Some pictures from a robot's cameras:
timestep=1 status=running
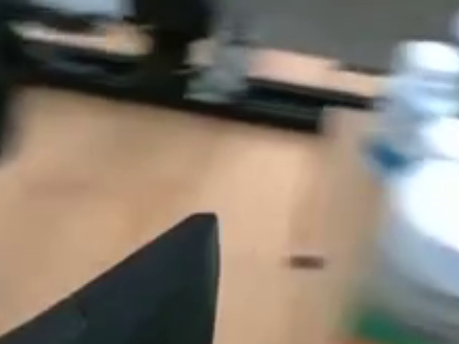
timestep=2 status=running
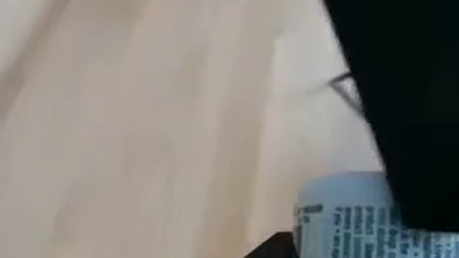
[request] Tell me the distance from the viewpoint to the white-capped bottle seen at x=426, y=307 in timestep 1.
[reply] Somewhere near 20.9 cm.
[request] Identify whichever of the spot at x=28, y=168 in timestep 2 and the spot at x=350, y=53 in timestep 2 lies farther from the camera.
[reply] It would be the spot at x=28, y=168 in timestep 2.
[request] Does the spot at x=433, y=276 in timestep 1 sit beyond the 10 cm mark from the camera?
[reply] yes
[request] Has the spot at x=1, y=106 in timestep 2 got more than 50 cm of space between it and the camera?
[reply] no
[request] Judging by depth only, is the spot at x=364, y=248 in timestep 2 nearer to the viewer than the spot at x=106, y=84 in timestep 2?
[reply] yes
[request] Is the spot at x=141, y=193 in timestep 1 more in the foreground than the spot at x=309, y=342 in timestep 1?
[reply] no
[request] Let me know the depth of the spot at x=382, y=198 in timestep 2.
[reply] Around 8.1 cm.
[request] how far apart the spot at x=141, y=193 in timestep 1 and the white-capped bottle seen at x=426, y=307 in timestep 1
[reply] Looks like 43.5 cm.
